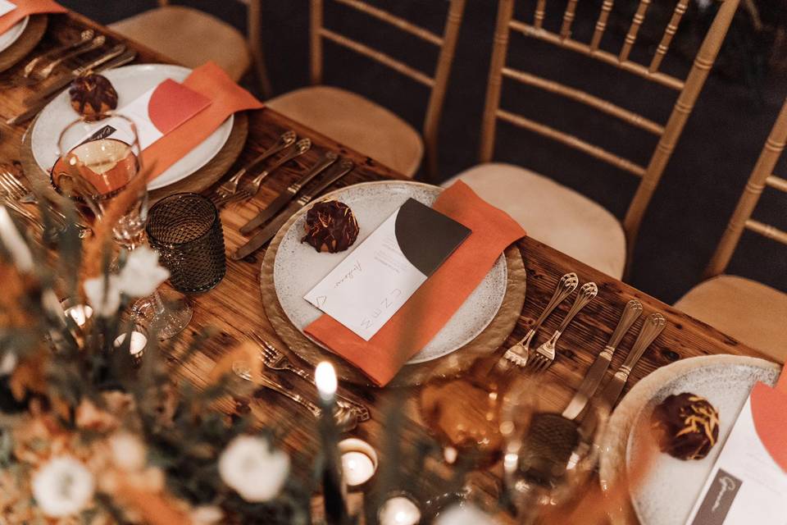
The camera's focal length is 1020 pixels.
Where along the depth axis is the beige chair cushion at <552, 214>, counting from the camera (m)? Approx. 1.638 metres.
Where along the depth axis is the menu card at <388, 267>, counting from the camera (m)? Approx. 1.184 metres.
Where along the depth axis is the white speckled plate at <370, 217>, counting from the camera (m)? Approx. 1.245 metres.
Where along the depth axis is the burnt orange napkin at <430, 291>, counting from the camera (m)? Approx. 1.157 metres.
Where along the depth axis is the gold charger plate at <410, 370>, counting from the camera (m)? Approx. 1.098 metres.
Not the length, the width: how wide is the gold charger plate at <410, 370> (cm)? Approx. 26.8 centimetres.
